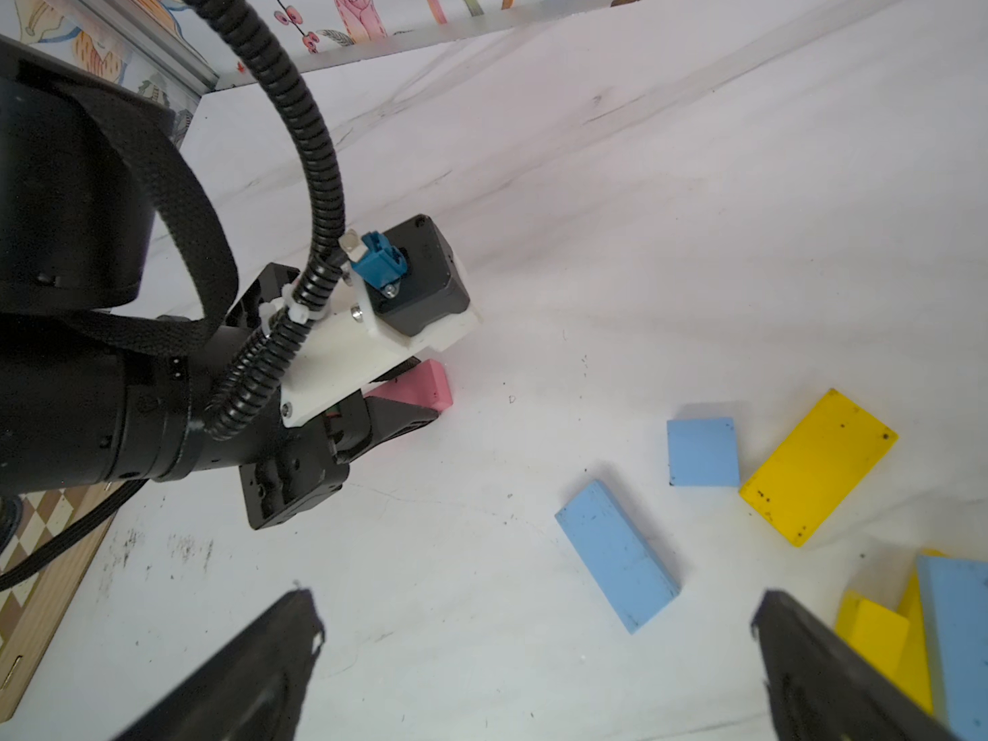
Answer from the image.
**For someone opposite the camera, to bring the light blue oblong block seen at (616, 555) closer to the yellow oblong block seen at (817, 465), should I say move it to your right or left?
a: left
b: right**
a: left

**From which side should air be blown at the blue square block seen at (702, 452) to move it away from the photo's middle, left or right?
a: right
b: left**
b: left

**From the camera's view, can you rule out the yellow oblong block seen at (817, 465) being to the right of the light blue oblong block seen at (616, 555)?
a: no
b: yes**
a: no

